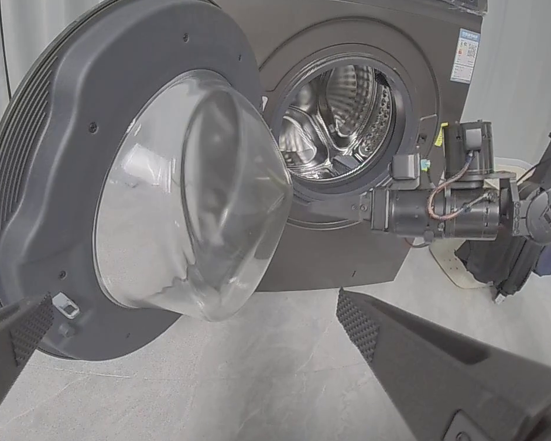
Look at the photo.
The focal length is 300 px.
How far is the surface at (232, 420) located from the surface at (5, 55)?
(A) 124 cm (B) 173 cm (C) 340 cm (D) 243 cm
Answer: (A)
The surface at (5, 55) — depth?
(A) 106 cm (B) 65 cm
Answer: (B)
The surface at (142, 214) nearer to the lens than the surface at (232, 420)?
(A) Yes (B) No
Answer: (A)
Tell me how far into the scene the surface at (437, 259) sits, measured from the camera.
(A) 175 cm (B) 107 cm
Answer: (B)
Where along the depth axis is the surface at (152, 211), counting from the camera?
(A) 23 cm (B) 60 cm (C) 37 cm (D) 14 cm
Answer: (A)
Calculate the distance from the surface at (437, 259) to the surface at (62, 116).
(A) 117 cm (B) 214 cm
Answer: (A)
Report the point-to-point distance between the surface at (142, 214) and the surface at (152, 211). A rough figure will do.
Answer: 1 cm
